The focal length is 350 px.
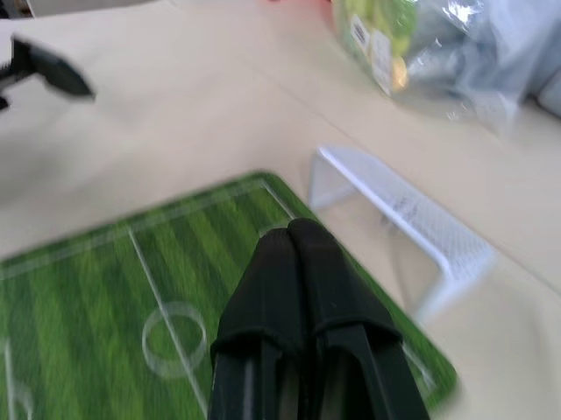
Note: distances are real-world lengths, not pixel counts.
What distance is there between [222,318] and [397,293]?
0.17 metres

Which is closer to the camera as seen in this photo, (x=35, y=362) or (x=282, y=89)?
(x=35, y=362)

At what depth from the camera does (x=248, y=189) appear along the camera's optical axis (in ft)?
0.84

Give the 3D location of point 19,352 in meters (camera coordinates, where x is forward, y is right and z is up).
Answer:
(0.162, -0.121, -0.068)

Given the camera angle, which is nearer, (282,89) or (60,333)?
(60,333)

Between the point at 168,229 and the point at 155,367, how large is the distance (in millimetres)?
87

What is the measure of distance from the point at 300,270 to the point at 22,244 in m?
0.22

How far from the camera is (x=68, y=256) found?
201 millimetres

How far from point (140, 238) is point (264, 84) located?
0.27 metres

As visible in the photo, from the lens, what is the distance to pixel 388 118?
367mm

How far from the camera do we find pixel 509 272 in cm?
22.6

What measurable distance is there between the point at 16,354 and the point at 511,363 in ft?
0.81

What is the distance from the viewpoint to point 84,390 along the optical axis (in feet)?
0.50

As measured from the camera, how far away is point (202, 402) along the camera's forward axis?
0.15 m

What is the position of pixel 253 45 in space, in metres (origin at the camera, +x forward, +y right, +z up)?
(0.493, -0.031, 0.234)

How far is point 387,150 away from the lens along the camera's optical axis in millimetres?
327

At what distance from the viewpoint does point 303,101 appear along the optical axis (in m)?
0.39

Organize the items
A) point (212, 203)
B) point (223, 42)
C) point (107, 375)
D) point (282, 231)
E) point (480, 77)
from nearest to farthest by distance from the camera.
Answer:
point (282, 231) < point (107, 375) < point (212, 203) < point (480, 77) < point (223, 42)

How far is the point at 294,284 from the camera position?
6.6cm

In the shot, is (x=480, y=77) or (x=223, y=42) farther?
(x=223, y=42)

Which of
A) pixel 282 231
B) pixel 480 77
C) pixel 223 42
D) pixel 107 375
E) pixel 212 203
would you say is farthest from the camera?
pixel 223 42

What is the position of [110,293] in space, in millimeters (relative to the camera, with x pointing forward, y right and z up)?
(186, -89, -46)

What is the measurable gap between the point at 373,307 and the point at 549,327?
202 mm
